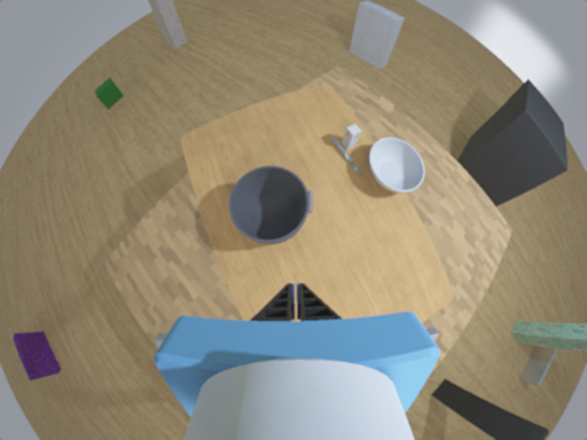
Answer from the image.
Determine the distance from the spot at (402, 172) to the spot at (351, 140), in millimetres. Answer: 146 millimeters.
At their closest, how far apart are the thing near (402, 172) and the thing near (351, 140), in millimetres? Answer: 37 millimeters.
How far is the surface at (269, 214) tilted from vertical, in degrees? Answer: 90°.
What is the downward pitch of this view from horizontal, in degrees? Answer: 75°.
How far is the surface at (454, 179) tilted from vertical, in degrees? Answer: 90°.
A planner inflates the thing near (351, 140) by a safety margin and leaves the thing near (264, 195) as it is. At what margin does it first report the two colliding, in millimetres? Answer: 164 millimeters.
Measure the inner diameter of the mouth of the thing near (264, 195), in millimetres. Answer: 127 millimeters.
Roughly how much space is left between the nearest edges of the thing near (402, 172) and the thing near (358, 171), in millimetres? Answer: 21 millimeters.
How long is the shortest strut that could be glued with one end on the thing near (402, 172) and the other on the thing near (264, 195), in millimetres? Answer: 153 millimeters.
